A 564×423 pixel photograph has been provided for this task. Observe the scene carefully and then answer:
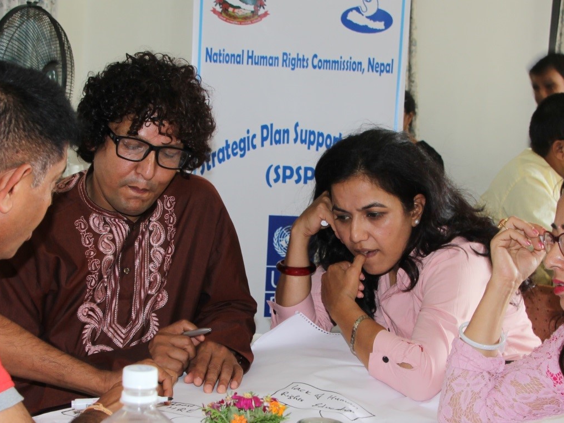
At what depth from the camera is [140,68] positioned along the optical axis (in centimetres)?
233

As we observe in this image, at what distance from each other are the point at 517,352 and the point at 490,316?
559 mm

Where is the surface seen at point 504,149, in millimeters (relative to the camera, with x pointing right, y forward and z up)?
(1854, 5691, 522)

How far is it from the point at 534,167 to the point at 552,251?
8.26 ft

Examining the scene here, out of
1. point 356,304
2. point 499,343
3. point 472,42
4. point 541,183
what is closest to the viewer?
point 499,343

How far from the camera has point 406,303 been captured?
2204mm

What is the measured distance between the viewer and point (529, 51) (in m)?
5.61

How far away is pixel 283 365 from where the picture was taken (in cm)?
187

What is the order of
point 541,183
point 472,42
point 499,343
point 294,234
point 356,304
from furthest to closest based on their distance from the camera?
point 472,42 → point 541,183 → point 294,234 → point 356,304 → point 499,343

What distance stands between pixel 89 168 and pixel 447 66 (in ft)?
12.8

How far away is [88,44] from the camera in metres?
4.89

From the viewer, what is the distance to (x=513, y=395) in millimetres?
1584

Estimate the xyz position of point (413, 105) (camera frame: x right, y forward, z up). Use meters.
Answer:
(0.97, 5.08, 0.78)

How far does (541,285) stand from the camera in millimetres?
2828

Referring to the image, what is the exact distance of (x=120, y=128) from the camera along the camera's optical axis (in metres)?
2.17

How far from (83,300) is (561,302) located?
4.53 feet

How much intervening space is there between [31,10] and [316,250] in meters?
1.52

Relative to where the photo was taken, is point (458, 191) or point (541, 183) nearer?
point (458, 191)

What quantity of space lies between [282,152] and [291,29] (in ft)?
2.28

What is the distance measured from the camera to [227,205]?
392 centimetres

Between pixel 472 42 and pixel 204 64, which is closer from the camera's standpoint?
pixel 204 64

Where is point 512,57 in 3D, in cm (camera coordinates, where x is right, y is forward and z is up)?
(189, 560, 126)
